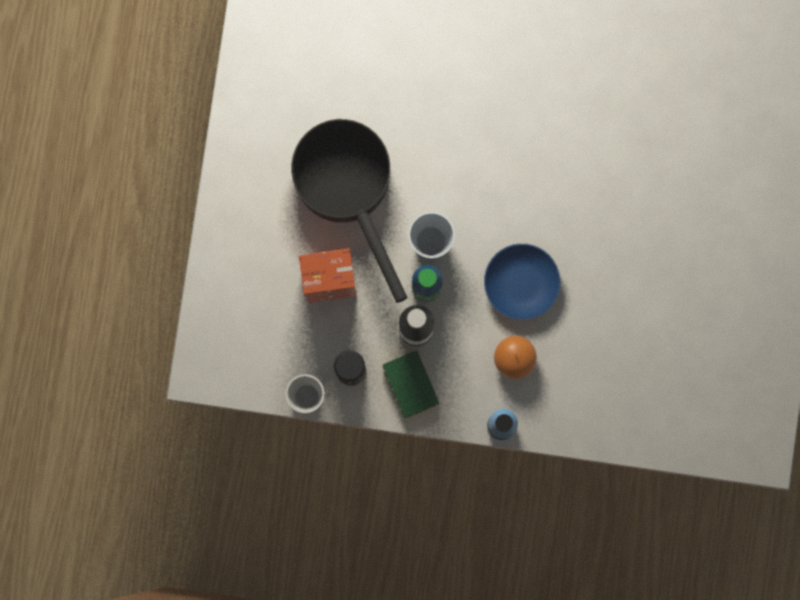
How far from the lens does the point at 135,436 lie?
16.802 feet

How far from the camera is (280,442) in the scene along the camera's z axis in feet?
16.796

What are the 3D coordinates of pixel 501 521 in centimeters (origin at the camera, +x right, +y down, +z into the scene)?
(20.0, 43.5, 510.5)

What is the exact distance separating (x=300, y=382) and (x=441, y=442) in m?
0.740

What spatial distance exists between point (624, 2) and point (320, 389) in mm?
864

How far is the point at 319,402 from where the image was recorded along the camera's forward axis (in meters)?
4.395

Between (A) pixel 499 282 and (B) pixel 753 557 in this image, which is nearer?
(A) pixel 499 282

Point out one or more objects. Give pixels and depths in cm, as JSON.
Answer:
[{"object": "bottle", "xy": [416, 325], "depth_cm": 425.7}]

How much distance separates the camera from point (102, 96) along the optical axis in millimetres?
5181

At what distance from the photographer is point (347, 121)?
4.430 m

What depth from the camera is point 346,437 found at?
201.57 inches

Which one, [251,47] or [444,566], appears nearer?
[251,47]

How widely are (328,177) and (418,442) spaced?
802 millimetres

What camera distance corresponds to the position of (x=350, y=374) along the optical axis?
434.7cm

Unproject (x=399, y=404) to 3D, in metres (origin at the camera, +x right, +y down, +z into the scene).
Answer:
(-0.001, 0.179, 4.449)

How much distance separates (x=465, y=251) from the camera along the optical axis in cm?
450.0

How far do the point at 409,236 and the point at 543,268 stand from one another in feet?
0.840
